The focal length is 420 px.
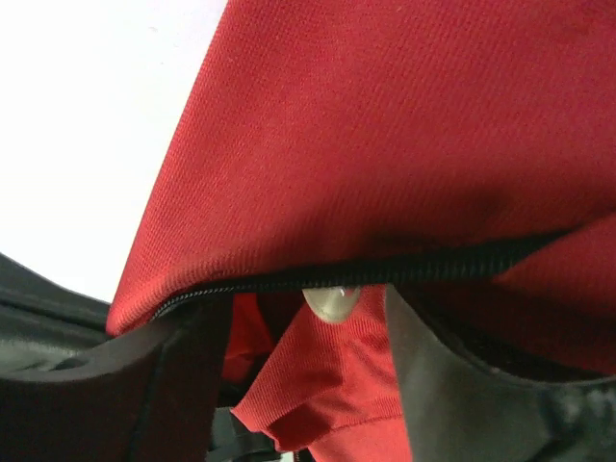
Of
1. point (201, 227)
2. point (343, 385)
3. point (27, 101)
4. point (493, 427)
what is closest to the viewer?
point (493, 427)

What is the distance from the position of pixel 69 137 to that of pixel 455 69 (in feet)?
1.595

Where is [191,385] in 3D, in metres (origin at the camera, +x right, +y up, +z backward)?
(-0.027, -0.036, -0.096)

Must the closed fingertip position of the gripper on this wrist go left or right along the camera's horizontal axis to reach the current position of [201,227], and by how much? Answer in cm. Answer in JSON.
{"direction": "left", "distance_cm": 2.9}

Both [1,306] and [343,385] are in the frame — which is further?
[343,385]

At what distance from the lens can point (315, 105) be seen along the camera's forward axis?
104 mm

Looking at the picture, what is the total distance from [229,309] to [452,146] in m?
0.085

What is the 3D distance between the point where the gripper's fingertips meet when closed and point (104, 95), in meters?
0.408

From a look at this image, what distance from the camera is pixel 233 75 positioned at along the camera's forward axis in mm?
108

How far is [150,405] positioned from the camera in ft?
0.239

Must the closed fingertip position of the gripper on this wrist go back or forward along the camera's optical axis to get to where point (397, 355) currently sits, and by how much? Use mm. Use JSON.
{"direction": "back", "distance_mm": 25}

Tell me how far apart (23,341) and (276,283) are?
7.1cm

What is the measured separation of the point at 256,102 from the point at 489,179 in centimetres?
6.1

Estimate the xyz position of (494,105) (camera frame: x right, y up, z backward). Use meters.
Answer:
(0.041, 0.027, -0.090)

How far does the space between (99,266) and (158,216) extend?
576 millimetres

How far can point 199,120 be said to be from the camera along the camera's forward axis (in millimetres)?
111

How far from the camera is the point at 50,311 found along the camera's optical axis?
0.396ft

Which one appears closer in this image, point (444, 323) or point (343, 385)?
point (444, 323)

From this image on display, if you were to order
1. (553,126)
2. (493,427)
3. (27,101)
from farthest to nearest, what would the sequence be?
1. (27,101)
2. (553,126)
3. (493,427)

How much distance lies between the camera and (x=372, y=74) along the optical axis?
0.096 meters

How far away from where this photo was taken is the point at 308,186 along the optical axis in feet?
0.344

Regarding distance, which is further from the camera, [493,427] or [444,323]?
[444,323]

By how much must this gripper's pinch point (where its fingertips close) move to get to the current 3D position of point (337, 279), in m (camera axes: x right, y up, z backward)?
(0.007, 0.008, 0.042)

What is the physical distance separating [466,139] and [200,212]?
69 mm

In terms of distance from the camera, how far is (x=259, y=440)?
0.399m

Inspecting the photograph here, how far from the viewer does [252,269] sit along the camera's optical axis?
110 mm

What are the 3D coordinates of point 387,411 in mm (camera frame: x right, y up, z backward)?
(34, -77, -175)
